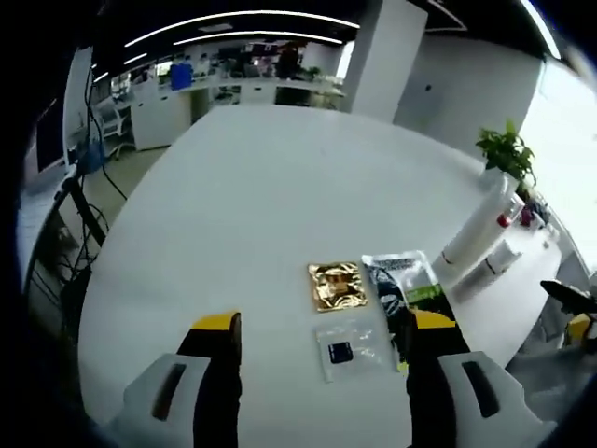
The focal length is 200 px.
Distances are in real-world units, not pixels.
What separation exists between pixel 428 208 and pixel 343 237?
24.9cm

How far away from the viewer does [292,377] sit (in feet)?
0.484

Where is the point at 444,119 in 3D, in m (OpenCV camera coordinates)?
(1.808, -1.577, 2.049)

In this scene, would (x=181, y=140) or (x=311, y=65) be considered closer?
(x=181, y=140)

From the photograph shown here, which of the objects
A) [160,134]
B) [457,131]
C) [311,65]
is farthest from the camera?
[311,65]

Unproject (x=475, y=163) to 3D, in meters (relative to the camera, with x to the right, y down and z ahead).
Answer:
(1.170, -0.490, 1.055)

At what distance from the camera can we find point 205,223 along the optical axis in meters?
0.254

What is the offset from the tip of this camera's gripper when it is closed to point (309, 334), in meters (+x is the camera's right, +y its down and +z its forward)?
(-0.006, 0.057, 0.058)

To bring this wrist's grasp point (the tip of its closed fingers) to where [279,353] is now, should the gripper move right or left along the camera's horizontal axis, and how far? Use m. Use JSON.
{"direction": "left", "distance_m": 0.035}

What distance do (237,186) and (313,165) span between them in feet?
0.579

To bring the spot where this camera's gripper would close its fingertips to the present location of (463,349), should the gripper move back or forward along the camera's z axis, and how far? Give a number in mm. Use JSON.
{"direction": "back", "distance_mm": 69}

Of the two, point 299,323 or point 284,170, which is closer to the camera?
point 299,323

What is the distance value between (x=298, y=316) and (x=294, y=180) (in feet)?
0.829

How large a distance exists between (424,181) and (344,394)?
54.7cm

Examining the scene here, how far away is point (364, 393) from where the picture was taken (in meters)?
0.143

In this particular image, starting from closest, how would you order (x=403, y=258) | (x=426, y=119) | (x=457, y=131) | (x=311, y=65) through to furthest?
(x=403, y=258) < (x=457, y=131) < (x=426, y=119) < (x=311, y=65)

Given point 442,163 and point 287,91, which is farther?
point 287,91

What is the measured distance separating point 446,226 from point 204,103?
3.308 m

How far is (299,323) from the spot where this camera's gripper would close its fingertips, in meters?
0.082

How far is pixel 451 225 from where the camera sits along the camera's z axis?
37.4cm

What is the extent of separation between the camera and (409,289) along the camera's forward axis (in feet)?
0.771

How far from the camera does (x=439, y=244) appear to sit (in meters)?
0.319

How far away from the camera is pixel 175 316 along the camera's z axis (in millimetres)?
158

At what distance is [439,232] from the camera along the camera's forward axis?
1.124 ft

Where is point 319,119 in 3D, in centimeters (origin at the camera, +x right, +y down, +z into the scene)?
(0.8, -46.5, 73.6)

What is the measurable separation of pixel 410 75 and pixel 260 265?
12.312 ft

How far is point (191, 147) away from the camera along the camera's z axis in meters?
0.407
